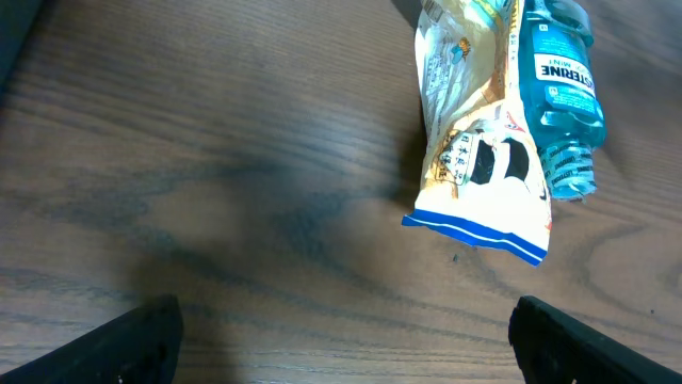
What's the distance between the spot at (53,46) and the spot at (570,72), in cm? 32.9 centimeters
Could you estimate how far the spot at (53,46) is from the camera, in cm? 17.9 centimeters
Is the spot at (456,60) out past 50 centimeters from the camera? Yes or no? no
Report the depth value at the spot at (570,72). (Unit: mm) 255 millimeters
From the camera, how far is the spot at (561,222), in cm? 25.8 centimeters
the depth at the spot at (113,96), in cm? 18.1 centimeters
